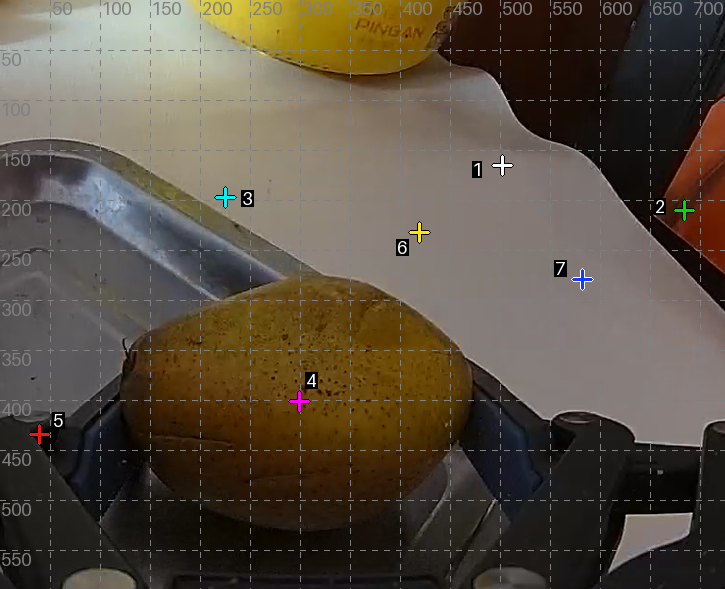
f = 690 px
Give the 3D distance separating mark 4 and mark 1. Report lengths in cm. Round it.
27
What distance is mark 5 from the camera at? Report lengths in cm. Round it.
10
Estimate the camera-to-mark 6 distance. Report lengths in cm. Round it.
28
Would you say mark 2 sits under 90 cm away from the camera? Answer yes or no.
Yes
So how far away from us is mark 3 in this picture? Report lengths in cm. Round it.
26
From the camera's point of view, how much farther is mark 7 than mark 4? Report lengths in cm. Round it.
19
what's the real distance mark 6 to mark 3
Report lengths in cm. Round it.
8
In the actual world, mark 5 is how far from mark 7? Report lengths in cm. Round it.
25
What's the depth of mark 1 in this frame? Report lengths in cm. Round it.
36
